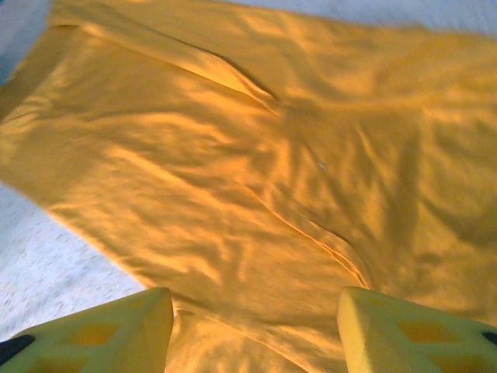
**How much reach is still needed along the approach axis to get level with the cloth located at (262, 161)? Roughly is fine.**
0.19 m.

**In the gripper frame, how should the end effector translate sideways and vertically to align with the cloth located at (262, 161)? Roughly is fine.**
Right by 0.01 m, then down by 0.03 m.

